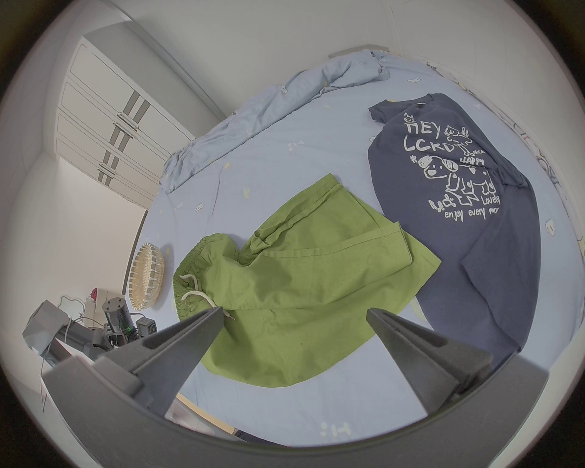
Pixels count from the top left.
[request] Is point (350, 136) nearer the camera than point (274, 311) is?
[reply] No
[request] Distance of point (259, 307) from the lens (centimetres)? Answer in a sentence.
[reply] The z-distance from the camera to point (259, 307) is 23.1 centimetres.
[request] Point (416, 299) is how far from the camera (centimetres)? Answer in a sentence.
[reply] Point (416, 299) sits 17.3 centimetres from the camera.
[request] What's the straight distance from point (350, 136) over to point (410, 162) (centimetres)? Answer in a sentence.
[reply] Point (350, 136) and point (410, 162) sit about 16.5 centimetres from each other.
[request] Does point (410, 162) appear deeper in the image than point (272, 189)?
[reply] No
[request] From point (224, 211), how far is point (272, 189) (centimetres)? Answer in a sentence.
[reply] Going straight from point (224, 211) to point (272, 189) covers 16.8 centimetres.
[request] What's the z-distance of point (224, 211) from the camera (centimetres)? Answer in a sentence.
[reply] The depth of point (224, 211) is 44.2 centimetres.
